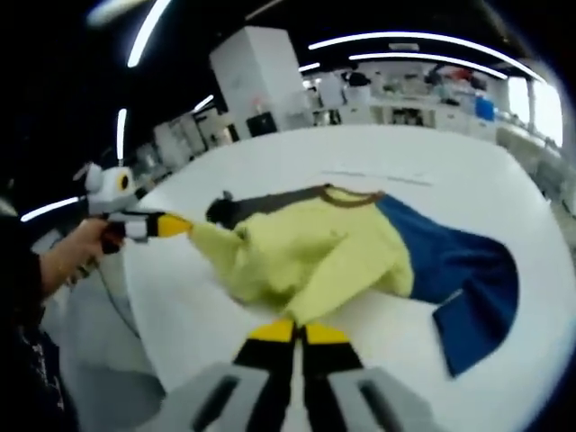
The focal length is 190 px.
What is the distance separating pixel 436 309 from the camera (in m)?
0.158

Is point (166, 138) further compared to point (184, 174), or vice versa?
point (166, 138)

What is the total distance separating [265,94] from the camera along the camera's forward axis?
7.077 feet

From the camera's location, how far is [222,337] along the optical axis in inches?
8.42

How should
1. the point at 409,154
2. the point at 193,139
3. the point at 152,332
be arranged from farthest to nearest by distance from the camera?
the point at 193,139 > the point at 409,154 > the point at 152,332

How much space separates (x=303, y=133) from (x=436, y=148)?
71.0 cm

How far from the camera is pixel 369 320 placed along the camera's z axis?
0.184m

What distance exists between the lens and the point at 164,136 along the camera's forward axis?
4.076 metres

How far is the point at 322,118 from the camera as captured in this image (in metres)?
2.672

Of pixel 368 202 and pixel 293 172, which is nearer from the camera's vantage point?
pixel 368 202

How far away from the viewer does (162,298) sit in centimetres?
29.6

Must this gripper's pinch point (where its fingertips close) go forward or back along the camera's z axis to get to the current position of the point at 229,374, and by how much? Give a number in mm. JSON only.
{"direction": "back", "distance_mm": 76}

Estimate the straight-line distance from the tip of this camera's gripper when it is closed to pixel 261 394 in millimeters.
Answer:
85

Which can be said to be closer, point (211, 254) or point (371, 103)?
point (211, 254)

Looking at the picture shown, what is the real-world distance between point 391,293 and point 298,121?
3.071 meters

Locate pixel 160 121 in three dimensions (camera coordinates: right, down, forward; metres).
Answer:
(-3.979, -3.336, 3.801)

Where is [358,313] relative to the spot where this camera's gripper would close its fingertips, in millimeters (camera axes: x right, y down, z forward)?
(62, 36, 67)

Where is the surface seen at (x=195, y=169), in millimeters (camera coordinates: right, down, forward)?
(-703, -459, 1154)

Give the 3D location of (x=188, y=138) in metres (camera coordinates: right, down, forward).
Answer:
(-3.331, -3.016, 4.686)

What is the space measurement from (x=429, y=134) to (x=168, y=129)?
625.8 cm

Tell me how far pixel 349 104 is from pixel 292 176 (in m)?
1.999

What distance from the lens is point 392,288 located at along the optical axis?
19.8cm

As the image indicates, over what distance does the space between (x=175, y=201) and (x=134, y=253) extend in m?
0.330

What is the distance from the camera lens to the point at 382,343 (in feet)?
0.523

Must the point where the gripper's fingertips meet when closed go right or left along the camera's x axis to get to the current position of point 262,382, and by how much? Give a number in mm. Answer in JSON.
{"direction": "left", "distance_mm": 23}

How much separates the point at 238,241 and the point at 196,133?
6.400 meters

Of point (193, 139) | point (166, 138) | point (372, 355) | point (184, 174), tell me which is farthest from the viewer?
point (193, 139)
